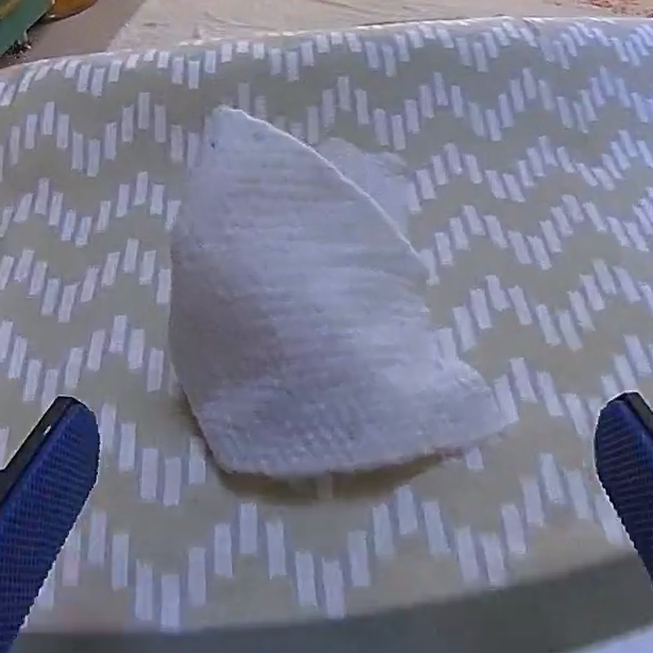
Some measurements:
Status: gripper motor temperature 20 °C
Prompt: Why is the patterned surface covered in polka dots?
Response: It isn't; its pattern is zigzag rows of short white bars.

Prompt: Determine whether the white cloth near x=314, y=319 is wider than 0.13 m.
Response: No

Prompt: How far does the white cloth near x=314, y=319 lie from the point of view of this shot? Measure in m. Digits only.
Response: 0.153

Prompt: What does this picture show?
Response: A folded white cloth lies on a beige surface with a white zigzag pattern, between two blue gripper fingers.

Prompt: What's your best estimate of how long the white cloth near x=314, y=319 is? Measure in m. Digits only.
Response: 0.103

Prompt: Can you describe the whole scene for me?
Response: A white, textured cloth is loosely folded on a beige padded-looking surface patterned with white zigzags. Two dark blue gripper fingers reach in from the left and right edges. A bit of the floor and something green can be seen beyond the surface at the top left.

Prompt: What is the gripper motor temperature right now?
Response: 20 °C

